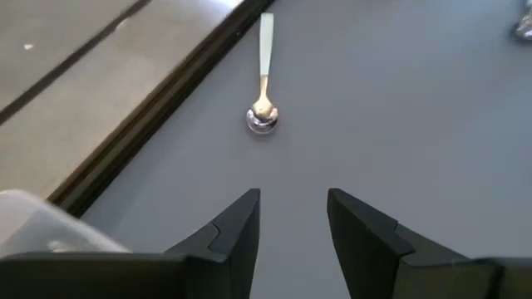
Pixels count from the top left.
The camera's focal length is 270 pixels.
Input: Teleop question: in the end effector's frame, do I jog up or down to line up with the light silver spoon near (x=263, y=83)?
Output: In the tool frame, pointing straight at the light silver spoon near (x=263, y=83) requires the gripper to move up.
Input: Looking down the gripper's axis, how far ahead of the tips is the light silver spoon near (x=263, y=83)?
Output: 17.3 cm in the pointing direction.
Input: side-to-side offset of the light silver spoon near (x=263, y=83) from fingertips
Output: Roughly 1.5 cm left for the light silver spoon near (x=263, y=83).
